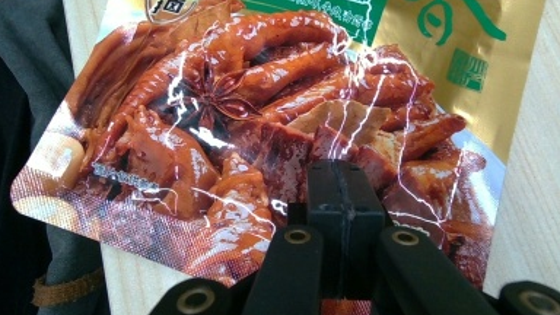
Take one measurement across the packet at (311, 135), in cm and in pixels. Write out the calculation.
True span ≈ 17.3 cm
Endpoints: (44, 134), (511, 137)
Span in the image = √((511 − 44)² + (137 − 134)²) = 467 px
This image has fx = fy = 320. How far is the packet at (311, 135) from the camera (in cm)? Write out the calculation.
Depth = focal length × true span / span in the image = 320 × 17.3 / 467 = 11.9 cm
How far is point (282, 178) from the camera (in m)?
0.107
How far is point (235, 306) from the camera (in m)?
0.057
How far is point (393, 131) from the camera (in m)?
0.109
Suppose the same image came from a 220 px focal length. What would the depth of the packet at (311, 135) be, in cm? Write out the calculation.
Depth = focal length × true span / span in the image = 220 × 17.3 / 467 = 8.1 cm
